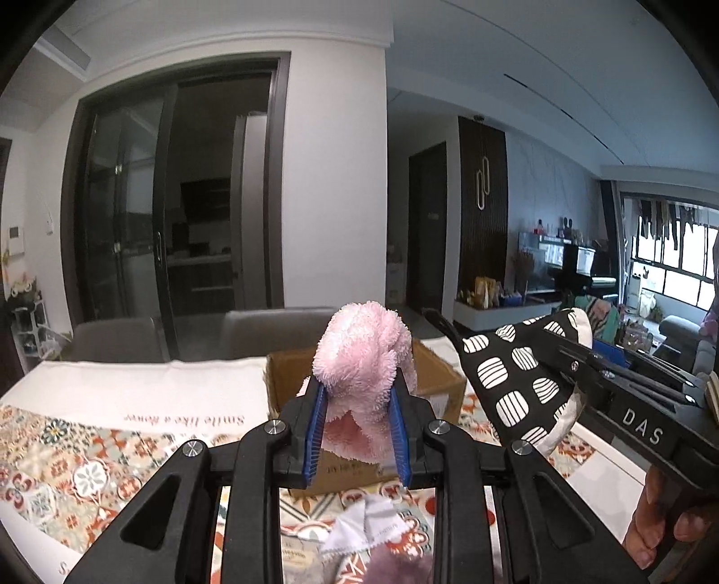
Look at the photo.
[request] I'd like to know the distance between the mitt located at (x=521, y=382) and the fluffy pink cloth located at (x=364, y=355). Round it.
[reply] 3 inches
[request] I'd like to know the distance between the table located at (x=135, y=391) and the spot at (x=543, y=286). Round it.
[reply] 149 inches
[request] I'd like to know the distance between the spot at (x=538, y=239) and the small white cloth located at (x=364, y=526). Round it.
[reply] 134 inches
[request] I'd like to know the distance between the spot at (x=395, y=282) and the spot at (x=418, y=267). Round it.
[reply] 16 inches
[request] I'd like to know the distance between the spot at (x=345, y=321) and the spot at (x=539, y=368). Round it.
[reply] 4 inches
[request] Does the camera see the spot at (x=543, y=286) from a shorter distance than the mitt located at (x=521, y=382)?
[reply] no
